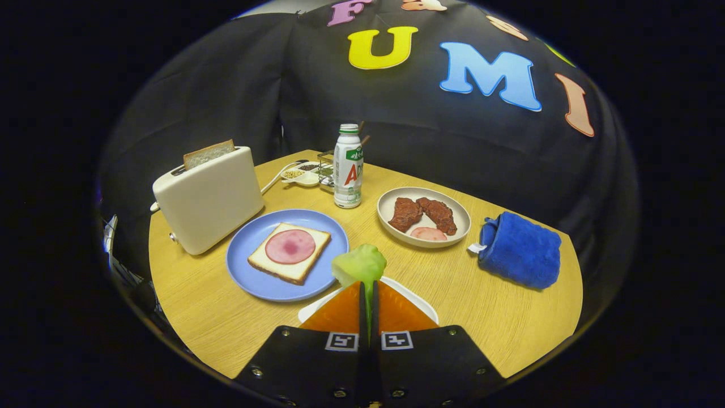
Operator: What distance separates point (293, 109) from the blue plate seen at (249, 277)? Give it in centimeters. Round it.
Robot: It's about 92 centimeters.
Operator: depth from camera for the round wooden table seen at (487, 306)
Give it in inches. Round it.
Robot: Its depth is about 7 inches.
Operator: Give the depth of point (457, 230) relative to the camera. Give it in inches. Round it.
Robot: 13 inches from the camera.
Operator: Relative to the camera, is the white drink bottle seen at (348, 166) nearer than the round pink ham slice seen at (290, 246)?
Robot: No
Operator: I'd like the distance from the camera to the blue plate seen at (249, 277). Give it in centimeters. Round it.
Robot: It's about 21 centimeters away.
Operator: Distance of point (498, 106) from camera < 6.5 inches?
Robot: No
